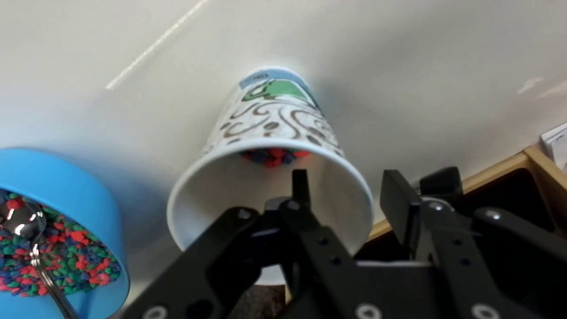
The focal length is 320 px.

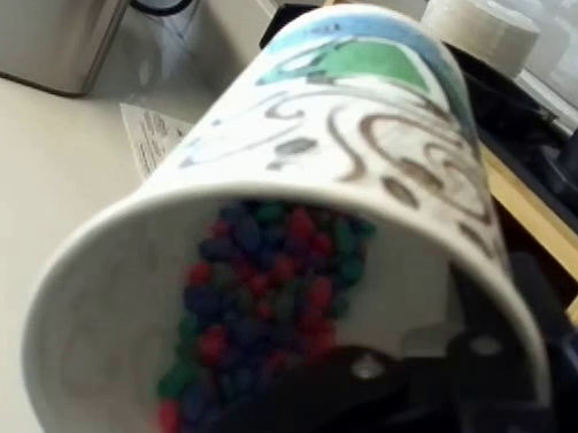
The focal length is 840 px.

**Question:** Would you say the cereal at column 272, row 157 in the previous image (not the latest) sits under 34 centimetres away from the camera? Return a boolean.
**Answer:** true

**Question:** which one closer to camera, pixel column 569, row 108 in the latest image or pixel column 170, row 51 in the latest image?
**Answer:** pixel column 569, row 108 in the latest image

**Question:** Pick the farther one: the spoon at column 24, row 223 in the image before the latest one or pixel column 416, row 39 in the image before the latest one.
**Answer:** the spoon at column 24, row 223 in the image before the latest one

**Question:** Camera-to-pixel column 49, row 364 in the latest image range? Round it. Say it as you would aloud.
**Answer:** fifteen centimetres

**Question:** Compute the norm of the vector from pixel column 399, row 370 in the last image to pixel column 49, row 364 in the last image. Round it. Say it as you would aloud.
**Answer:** six centimetres

